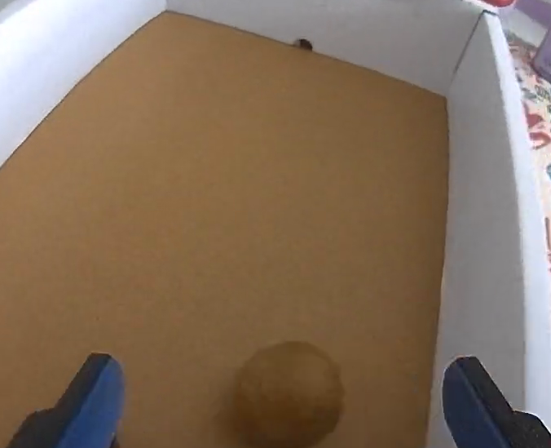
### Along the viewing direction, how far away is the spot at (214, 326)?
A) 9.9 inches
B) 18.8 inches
A

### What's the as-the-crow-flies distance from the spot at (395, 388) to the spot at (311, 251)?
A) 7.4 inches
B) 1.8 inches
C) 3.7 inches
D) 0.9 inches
C

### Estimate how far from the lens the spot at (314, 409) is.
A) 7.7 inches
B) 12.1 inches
A

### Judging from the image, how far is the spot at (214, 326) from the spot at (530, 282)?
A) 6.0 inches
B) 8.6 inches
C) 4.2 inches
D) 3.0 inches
A

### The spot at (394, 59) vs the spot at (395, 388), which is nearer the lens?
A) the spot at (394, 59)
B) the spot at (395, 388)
B

